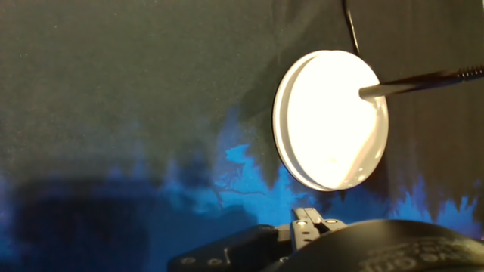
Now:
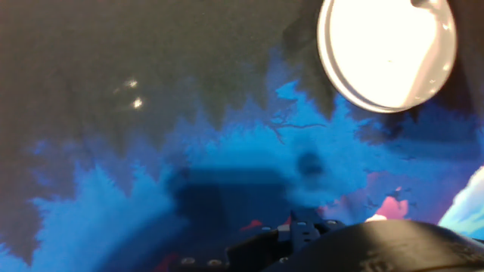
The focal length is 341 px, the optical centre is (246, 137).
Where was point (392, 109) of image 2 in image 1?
[325, 188]
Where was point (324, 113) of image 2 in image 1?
[267, 182]
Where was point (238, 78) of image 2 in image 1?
[190, 133]
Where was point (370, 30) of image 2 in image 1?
[323, 111]
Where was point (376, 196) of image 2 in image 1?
hidden
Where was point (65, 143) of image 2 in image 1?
out of view
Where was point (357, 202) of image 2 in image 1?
out of view
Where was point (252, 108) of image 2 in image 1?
[198, 167]
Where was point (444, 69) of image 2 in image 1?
[376, 157]
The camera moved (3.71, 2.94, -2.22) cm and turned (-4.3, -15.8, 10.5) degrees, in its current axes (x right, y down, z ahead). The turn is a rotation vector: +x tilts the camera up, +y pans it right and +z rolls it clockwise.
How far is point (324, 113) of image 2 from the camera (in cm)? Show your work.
In image 1: (267, 182)
Lens distortion: small
With the camera's turn undone = (267, 182) rotated by (4.3, 15.8, -10.5) degrees = (371, 144)
Disparity in x = 371 − 324 = 47 px
Pixels from centre = 371 − 246 = 125 px
Depth = (focal length × move right − pixels from centre × move ahead) / disparity = (341 × 3.71 − 125 × (-2.22)) / 47 = (1265.11 − (-277.5)) / 47 = 1542.61 / 47 = 32.8 cm
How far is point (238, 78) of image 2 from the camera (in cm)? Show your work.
In image 1: (190, 133)
Lens distortion: small
With the camera's turn undone = (190, 133) rotated by (4.3, 15.8, -10.5) degrees = (282, 109)
Disparity in x = 282 − 238 = 44 px
Pixels from centre = 282 − 246 = 36 px
Depth = (focal length × move right − pixels from centre × move ahead) / disparity = (341 × 3.71 − 36 × (-2.22)) / 44 = (1265.11 − (-79.92)) / 44 = 1345.03 / 44 = 30.6 cm
